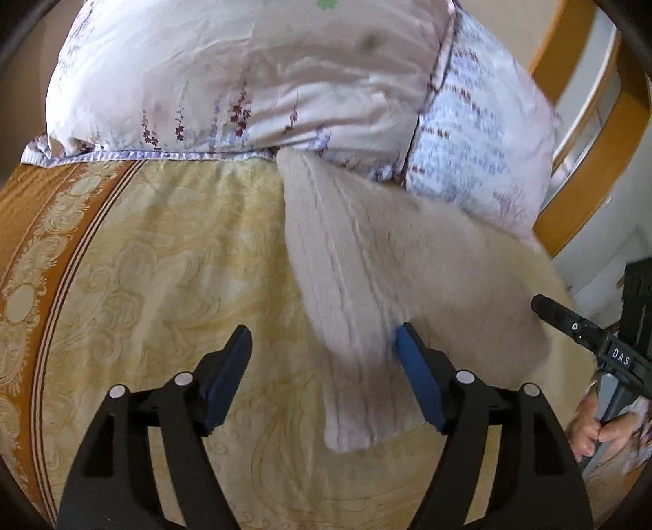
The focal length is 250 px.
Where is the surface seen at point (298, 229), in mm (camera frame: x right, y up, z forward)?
(-17, 24, 160)

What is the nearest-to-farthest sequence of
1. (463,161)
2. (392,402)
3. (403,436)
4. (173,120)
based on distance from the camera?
(392,402) → (403,436) → (173,120) → (463,161)

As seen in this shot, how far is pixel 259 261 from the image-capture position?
18.1 centimetres

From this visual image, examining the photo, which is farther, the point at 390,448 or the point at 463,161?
the point at 463,161

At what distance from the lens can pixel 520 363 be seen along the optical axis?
153 millimetres

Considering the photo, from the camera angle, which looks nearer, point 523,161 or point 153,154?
point 153,154

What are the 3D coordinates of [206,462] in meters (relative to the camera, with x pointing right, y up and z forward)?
(-0.028, -0.047, 0.041)

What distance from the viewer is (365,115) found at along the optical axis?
0.25 metres

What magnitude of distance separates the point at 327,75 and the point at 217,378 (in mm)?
283

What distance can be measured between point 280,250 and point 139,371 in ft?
0.45

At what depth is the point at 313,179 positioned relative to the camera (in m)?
0.18

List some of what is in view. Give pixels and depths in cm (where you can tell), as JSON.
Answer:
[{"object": "yellow patterned bedspread", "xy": [163, 253], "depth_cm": 16.0}, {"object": "cream ribbed knit garment", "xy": [367, 269], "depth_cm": 13.6}, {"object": "wooden headboard", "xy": [595, 159]}]

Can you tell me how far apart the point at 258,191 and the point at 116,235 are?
0.14 meters

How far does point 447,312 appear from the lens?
147mm

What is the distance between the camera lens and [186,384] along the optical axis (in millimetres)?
67

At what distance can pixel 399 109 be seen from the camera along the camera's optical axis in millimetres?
270

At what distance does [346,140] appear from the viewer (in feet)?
0.84

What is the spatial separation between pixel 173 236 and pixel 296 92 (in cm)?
18.7
